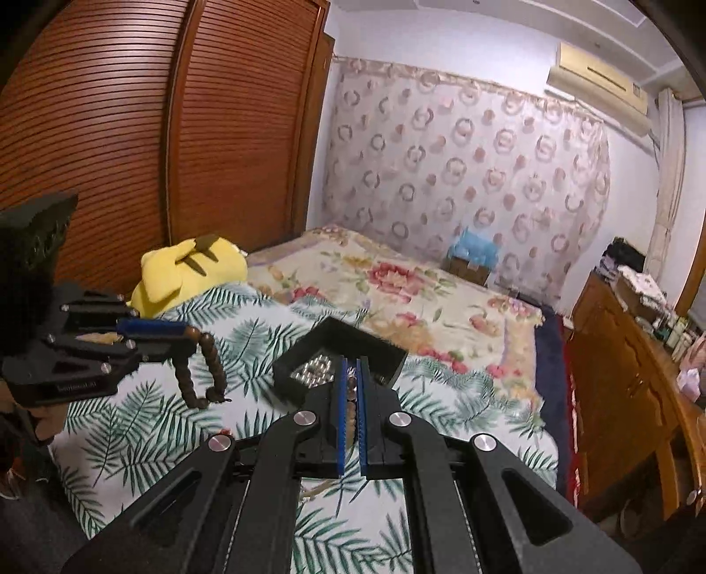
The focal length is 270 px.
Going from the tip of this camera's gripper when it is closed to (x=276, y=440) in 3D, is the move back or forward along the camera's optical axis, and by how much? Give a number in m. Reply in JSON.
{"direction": "back", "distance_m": 0.061}

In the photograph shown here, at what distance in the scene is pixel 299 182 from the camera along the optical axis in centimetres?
136.6

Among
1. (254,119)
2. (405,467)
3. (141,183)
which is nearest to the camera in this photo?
(405,467)

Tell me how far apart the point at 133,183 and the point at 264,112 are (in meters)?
0.64

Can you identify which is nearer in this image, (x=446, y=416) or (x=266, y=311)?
(x=446, y=416)

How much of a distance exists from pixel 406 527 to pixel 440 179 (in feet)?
6.85

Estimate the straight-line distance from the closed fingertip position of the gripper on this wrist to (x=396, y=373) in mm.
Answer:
213

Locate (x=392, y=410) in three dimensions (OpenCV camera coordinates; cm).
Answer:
(1.4, 3.9, 8.8)

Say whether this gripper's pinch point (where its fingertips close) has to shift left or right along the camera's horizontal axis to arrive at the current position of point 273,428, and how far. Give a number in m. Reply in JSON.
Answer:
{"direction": "left", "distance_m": 0.025}

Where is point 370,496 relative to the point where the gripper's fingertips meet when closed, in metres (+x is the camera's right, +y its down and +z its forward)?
(0.019, 0.174, 0.103)

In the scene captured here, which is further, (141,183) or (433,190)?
(433,190)

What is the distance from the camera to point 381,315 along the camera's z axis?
0.98m

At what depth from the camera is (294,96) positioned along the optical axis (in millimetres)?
1034

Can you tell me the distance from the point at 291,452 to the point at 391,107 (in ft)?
7.52

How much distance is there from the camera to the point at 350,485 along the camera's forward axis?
0.791ft

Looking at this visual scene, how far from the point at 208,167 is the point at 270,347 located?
2.758ft

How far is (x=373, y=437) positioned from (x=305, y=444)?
0.02 meters

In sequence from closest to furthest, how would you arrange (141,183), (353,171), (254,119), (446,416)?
1. (446,416)
2. (141,183)
3. (254,119)
4. (353,171)

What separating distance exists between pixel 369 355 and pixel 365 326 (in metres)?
0.53

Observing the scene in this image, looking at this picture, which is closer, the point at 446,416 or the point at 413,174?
the point at 446,416

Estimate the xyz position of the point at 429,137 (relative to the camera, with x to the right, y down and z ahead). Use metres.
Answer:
(0.584, -1.208, 1.734)

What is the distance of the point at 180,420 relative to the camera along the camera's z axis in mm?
264

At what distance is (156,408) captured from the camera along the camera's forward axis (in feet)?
0.87

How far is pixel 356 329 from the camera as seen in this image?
381 mm

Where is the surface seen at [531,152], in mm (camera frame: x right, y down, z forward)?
(1286, -1039, 1427)

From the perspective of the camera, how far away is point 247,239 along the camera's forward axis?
1223 mm

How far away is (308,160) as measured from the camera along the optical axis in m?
2.09
